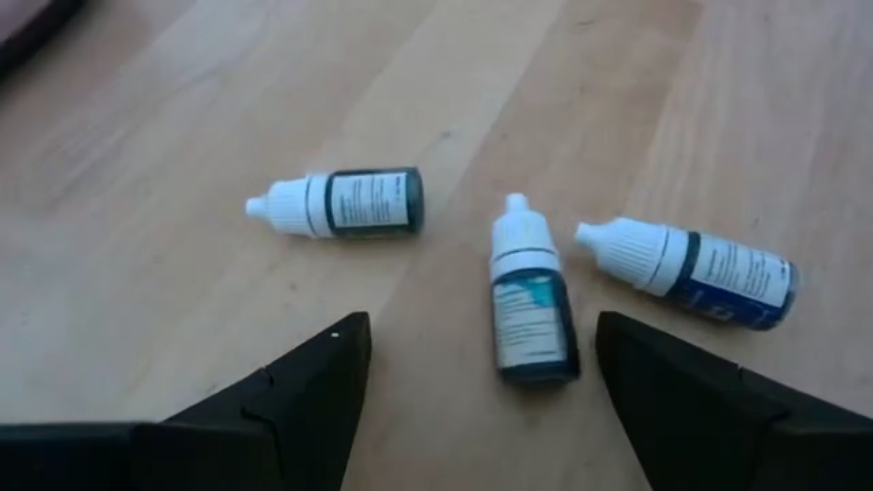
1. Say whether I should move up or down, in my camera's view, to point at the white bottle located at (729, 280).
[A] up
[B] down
A
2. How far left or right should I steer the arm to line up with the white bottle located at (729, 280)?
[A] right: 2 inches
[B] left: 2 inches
A
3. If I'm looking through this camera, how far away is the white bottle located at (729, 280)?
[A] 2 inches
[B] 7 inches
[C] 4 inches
C
